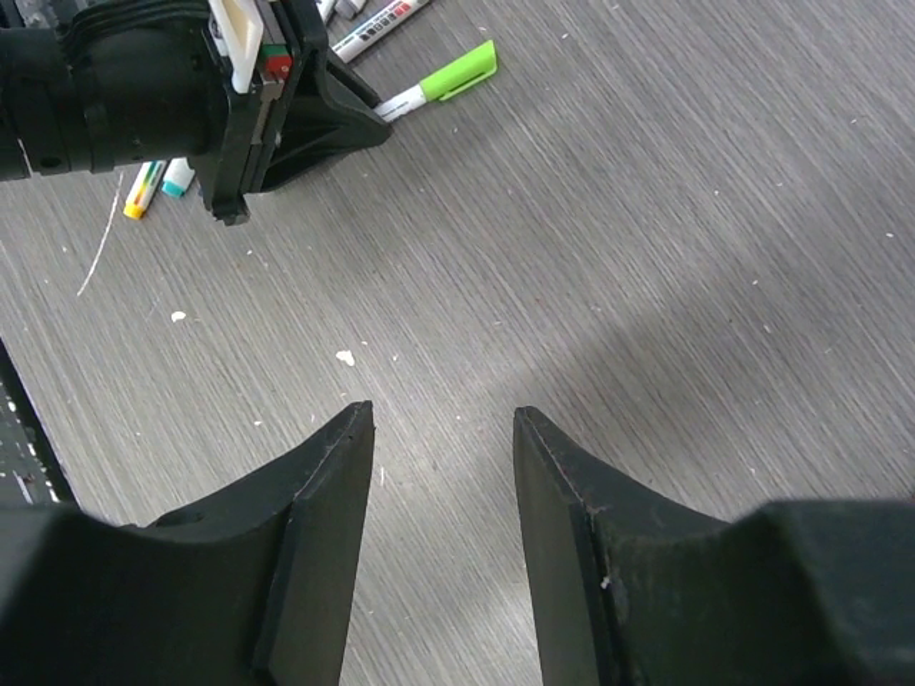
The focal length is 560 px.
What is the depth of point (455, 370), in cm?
28.5
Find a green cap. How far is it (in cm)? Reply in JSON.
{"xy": [478, 65], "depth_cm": 28.0}
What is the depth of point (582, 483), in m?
0.090
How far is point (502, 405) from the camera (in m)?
0.279
